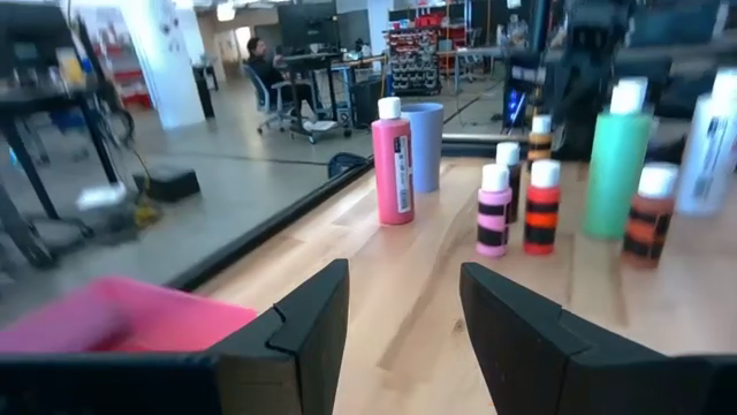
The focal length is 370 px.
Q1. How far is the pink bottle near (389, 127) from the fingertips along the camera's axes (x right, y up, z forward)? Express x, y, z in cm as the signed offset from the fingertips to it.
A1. 1.1, 11.9, 33.7

